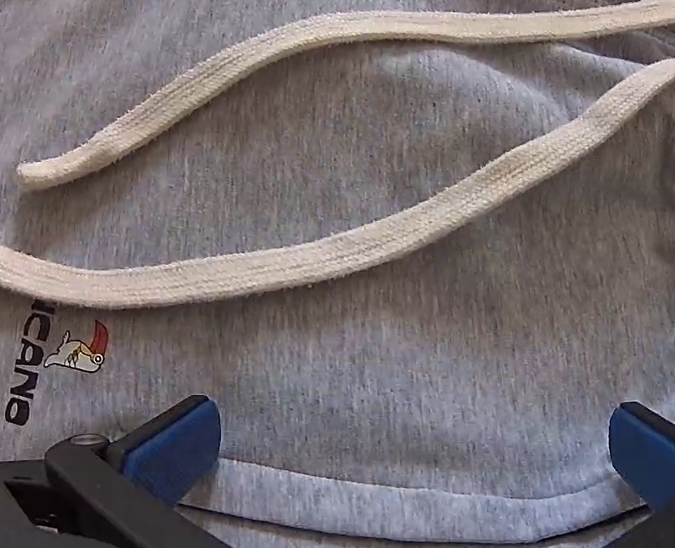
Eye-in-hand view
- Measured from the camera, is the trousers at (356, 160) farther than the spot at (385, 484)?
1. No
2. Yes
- 2. Yes
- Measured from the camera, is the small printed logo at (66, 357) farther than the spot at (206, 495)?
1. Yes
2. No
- 1. Yes
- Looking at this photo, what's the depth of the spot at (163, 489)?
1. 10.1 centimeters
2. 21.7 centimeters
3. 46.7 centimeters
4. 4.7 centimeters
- 1. 10.1 centimeters
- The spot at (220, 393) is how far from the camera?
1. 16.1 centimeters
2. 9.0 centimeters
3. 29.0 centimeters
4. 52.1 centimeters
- 1. 16.1 centimeters
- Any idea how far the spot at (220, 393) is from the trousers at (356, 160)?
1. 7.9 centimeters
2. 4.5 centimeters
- 1. 7.9 centimeters
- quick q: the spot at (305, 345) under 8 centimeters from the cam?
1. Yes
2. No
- 2. No
